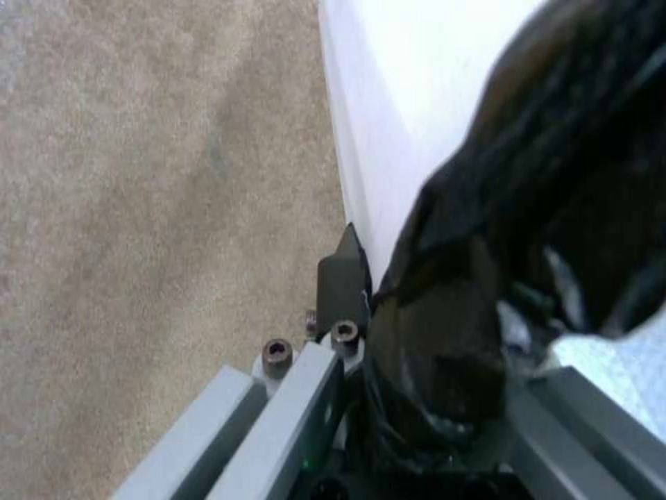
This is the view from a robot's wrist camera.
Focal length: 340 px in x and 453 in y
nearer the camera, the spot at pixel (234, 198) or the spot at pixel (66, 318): spot at pixel (66, 318)
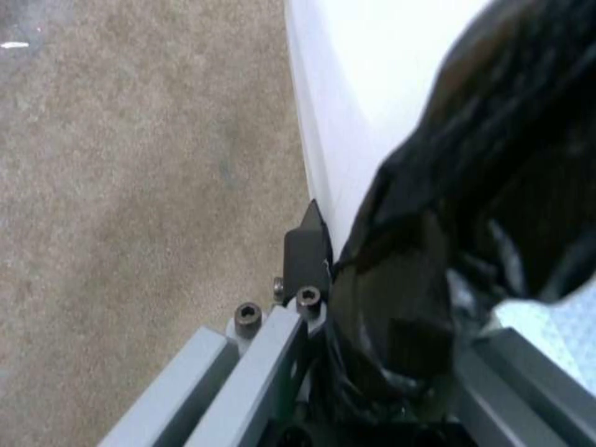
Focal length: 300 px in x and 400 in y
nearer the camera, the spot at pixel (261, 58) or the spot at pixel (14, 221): spot at pixel (14, 221)
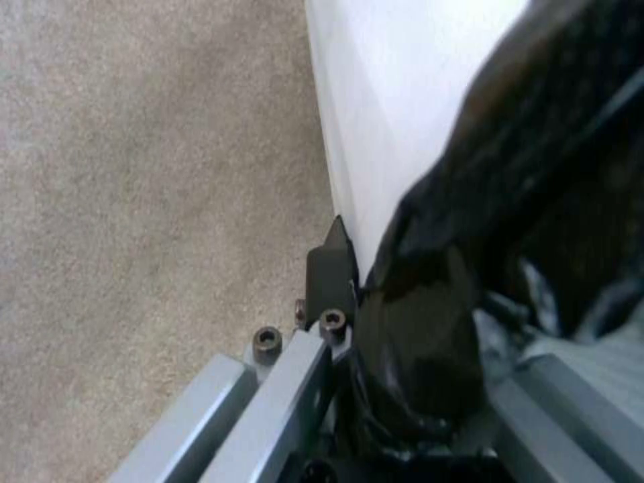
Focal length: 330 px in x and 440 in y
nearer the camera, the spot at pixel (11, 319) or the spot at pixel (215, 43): spot at pixel (11, 319)
